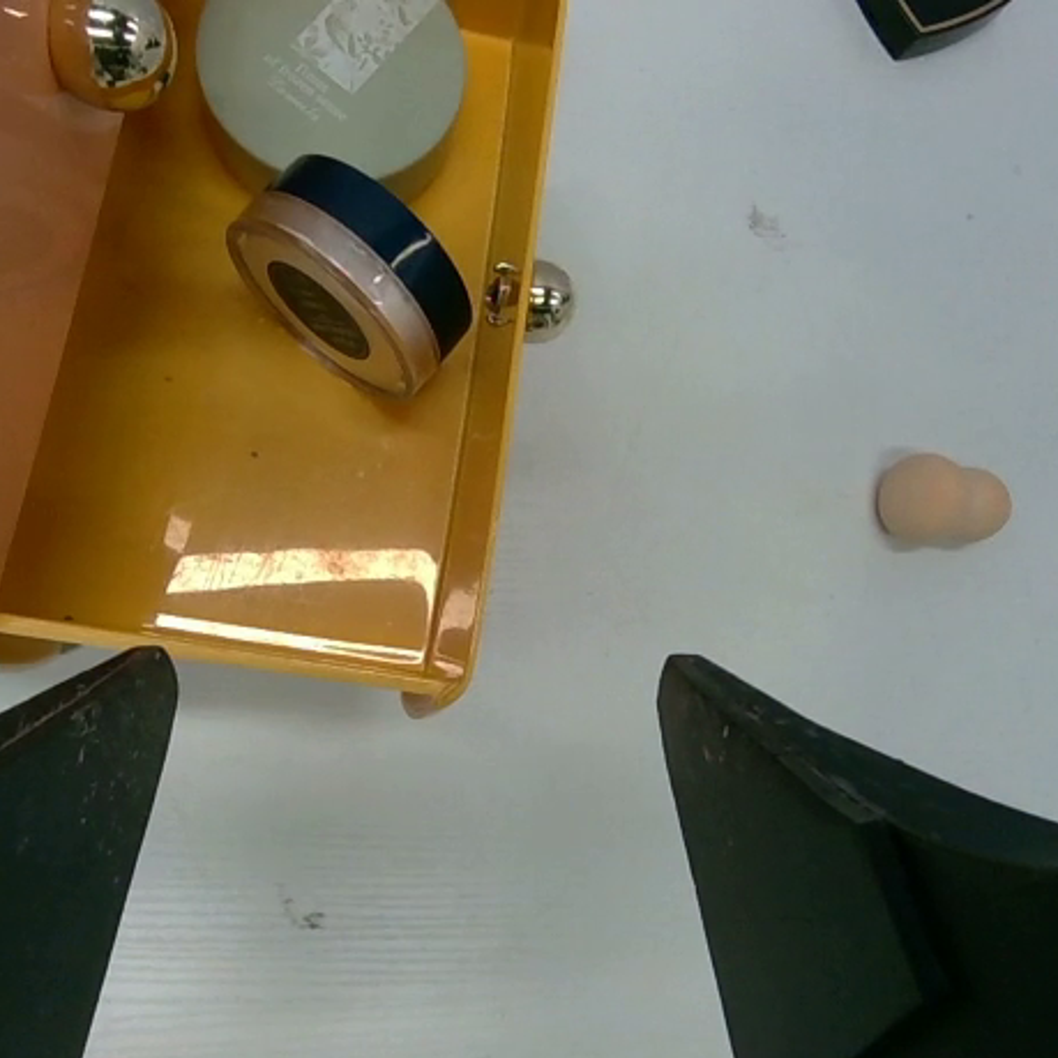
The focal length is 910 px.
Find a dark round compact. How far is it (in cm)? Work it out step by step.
Position in the image: (346, 273)
Edge pixels: (270, 189), (441, 361)
Size in pixels = √((441 - 270)² + (361 - 189)²) = 243 px
Actual size ≈ 5.8 cm
Distance = focal length · actual size / size in pixels = 910 · 5.8 / 243 = 21.7 cm
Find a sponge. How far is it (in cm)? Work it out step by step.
Position in the image: (939, 501)
Edge pixels: (943, 457), (943, 547)
Size in pixels = 547 - 457 = 90 px
Actual size ≈ 3.8 cm
Distance = focal length · actual size / size in pixels = 910 · 3.8 / 90 = 38.4 cm
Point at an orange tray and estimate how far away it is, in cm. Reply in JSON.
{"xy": [273, 496], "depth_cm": 26.1}
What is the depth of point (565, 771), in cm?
36.5
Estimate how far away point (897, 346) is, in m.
0.41
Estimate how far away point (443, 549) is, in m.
0.27
